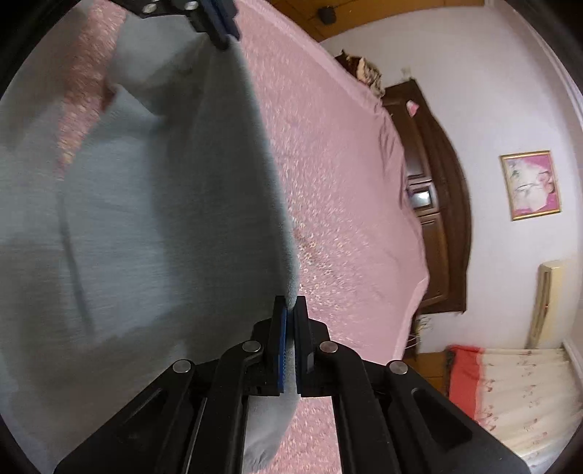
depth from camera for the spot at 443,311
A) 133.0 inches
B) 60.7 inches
B
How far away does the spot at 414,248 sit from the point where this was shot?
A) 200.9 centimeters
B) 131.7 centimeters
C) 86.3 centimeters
B
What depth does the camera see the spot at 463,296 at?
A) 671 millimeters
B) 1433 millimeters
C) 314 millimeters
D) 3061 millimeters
B
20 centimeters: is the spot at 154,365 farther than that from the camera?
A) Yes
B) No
B
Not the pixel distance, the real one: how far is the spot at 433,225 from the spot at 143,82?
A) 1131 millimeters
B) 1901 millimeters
B
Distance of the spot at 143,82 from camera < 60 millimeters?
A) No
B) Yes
A
